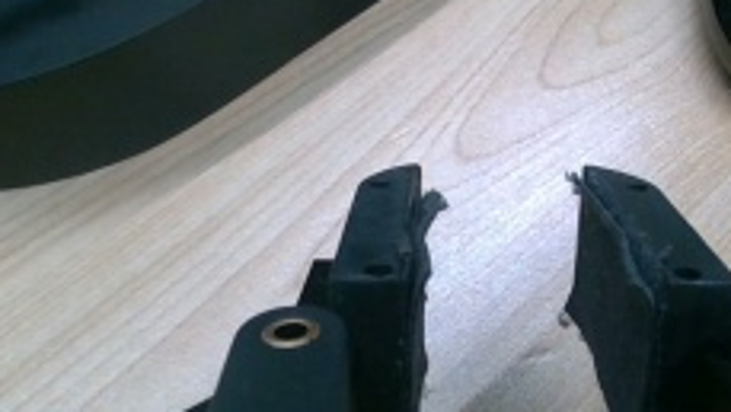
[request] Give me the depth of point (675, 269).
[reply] Close to 7.0 cm.
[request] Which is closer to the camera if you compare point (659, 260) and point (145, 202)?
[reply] Should be point (659, 260).
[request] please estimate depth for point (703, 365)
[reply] Looks like 7.0 cm.
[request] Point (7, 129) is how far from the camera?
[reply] Maybe 15.6 cm.
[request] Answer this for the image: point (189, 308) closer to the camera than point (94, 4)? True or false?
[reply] True
